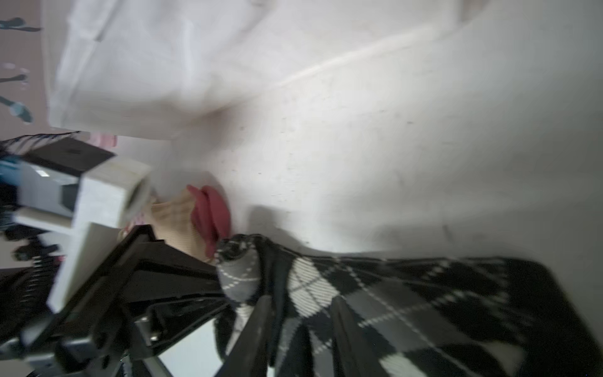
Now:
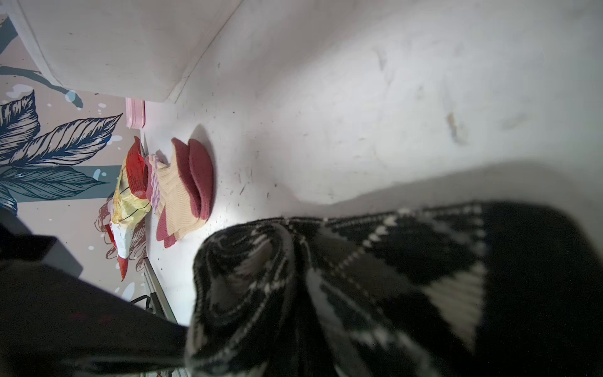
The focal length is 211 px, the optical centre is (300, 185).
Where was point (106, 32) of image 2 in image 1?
[144, 101]
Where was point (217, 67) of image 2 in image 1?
[239, 129]
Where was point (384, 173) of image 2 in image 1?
[403, 250]
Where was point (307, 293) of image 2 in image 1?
moved
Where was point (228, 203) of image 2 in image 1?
hidden
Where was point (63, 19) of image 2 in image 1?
[111, 93]
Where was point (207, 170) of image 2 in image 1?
[225, 217]
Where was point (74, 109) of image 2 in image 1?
[19, 124]
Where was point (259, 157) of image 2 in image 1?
[290, 217]
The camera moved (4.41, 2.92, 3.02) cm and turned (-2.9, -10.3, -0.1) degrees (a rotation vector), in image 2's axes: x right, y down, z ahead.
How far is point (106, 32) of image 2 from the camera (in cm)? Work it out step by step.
Match in image 1: (144, 101)
Lens distortion: small, but non-square pixels can throw off triangulation
Estimated depth: about 14.2 cm
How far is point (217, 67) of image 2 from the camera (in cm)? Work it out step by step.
Match in image 1: (239, 129)
Lens distortion: small, but non-square pixels can throw off triangulation
Estimated depth: about 16.3 cm
